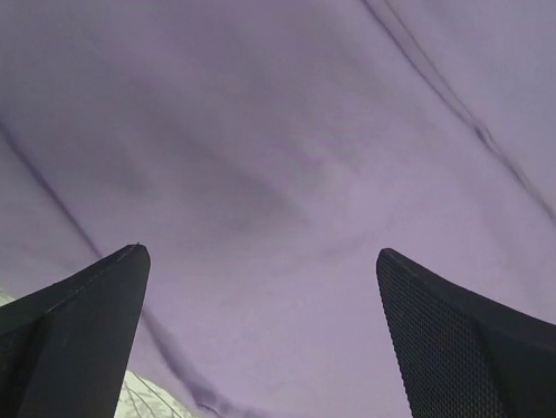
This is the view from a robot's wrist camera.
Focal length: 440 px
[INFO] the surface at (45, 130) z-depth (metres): 0.148
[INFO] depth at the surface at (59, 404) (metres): 0.088
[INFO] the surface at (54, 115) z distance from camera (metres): 0.145
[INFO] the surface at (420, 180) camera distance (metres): 0.188
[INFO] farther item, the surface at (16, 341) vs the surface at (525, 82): surface at (525, 82)
